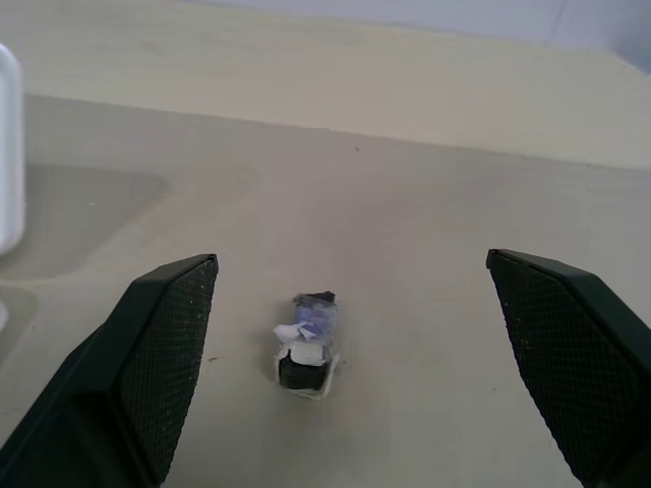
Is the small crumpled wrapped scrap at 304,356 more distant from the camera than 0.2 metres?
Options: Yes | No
No
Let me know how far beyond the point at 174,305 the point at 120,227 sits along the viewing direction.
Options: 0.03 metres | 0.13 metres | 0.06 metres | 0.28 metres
0.13 metres
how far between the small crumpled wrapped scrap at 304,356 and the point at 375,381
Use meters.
0.03 metres
